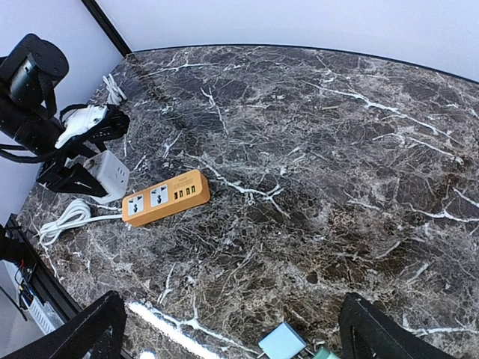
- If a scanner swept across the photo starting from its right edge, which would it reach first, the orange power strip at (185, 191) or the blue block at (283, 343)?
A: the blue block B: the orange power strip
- A
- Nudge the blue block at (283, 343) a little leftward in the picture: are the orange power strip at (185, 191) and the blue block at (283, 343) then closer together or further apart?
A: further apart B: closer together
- B
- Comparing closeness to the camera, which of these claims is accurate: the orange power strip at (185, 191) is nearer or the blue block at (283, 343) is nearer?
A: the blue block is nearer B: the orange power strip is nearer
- A
